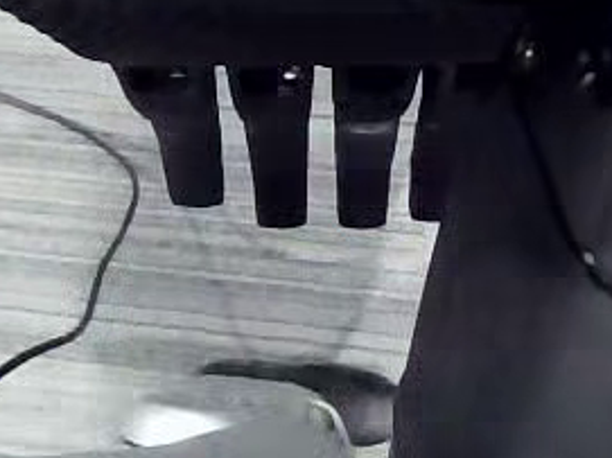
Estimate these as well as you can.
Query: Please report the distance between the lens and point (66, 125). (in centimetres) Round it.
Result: 71 cm.
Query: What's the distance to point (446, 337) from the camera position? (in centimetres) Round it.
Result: 7 cm.
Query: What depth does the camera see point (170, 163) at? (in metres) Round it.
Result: 0.16 m.
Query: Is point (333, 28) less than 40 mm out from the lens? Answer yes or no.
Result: No.
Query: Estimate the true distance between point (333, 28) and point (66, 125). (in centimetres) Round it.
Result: 68 cm.
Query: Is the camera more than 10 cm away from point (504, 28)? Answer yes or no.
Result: No.
